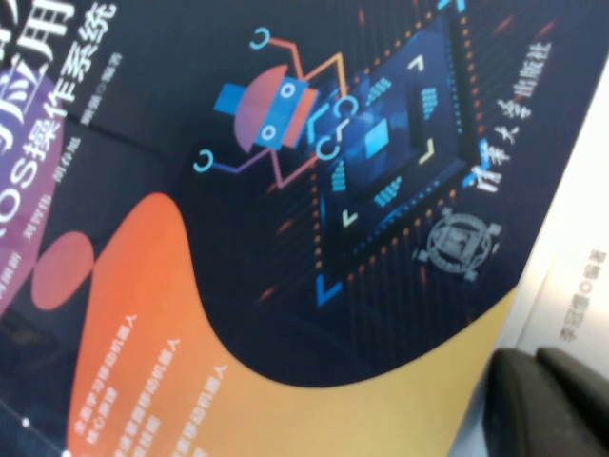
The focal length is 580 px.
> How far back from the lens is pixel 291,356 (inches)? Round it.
Around 6 inches
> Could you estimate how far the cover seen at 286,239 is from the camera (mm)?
Around 146 millimetres
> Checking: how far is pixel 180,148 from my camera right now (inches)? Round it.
Around 6 inches
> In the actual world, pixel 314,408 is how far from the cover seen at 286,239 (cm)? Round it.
Around 4 centimetres
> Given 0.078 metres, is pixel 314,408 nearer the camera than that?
No
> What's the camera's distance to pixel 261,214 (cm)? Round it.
Around 15 centimetres
